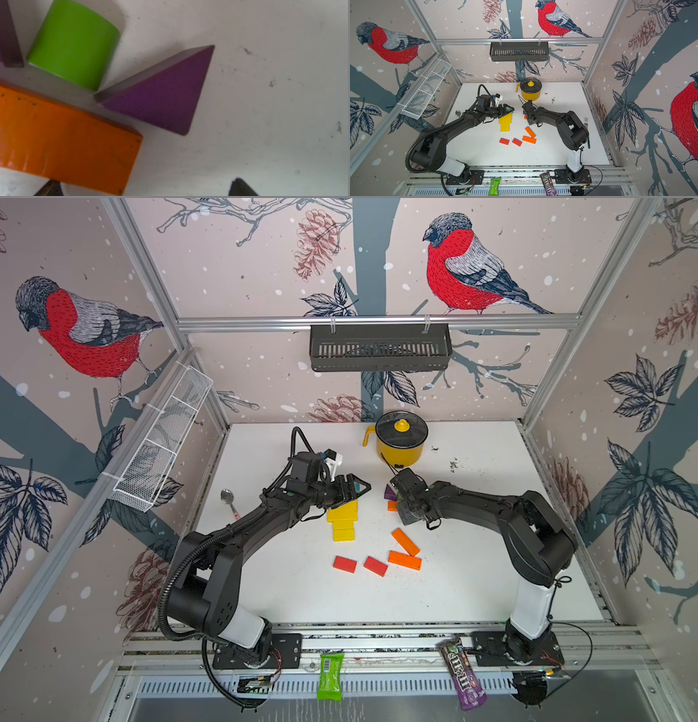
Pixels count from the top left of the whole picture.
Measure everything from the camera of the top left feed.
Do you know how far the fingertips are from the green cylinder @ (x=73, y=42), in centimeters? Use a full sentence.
The green cylinder @ (x=73, y=42) is located 7.0 centimeters from the end effector's fingertips.
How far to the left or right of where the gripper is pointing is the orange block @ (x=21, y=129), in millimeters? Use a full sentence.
Compared with the fingertips, the orange block @ (x=21, y=129) sits off to the side by 52 millimeters left.
